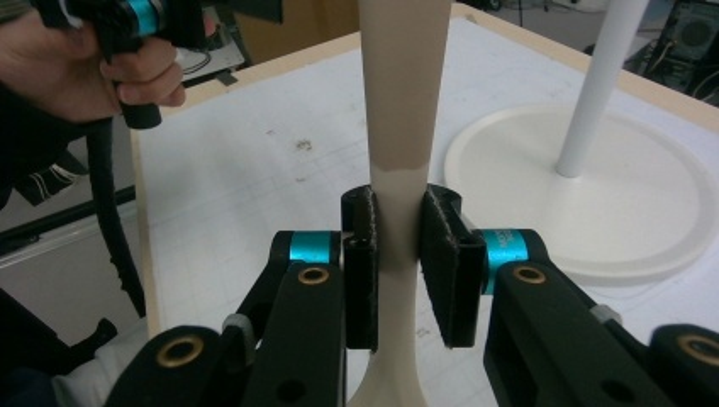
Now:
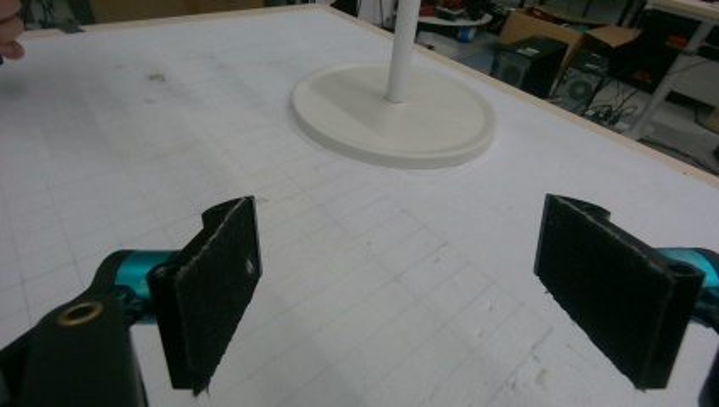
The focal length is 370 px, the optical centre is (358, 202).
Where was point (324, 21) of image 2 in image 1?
[470, 36]
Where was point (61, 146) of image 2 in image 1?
[232, 245]
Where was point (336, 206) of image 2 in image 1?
hidden
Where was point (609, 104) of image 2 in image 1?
out of view
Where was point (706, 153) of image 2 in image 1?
out of view
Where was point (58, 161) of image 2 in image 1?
[231, 266]
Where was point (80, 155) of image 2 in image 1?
[247, 257]
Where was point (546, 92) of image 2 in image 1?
out of view
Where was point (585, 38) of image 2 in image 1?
out of view
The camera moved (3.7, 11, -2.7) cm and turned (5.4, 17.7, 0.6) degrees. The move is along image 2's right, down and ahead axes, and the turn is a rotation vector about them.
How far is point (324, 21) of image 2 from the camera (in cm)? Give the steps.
In image 1: (470, 36)
Lens distortion: small
Without the rotation = (470, 36) rotated by (-5.4, -17.7, -0.6) degrees = (349, 82)
Disparity in y = 82 - 21 = 61 px
Pixels from centre = 82 - 202 = -120 px
Depth = (focal length × move down - pixels from centre × move ahead) / disparity = (370 × 11 - (-120) × (-2.7)) / 61 = (4070 - 324) / 61 = 3746 / 61 = 61.4 cm
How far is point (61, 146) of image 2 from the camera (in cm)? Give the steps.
In image 1: (232, 245)
Lens distortion: small
Without the rotation = (232, 245) rotated by (-5.4, -17.7, -0.6) degrees = (81, 294)
Disparity in y = 294 - 146 = 148 px
Pixels from centre = 294 - 202 = 92 px
Depth = (focal length × move down - pixels from centre × move ahead) / disparity = (370 × 11 - 92 × (-2.7)) / 148 = (4070 - (-248.4)) / 148 = 4318.4 / 148 = 29.2 cm
